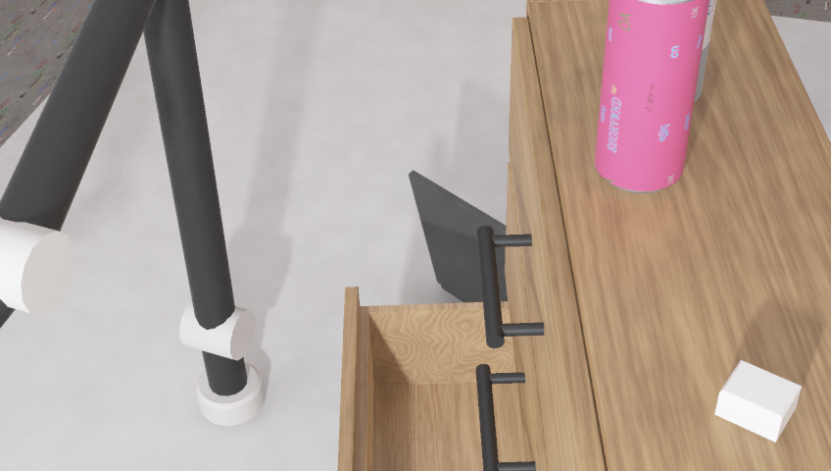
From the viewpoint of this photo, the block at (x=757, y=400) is 56 centimeters away.
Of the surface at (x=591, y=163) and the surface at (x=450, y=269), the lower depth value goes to the surface at (x=591, y=163).
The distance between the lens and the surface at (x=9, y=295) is 72 centimeters.
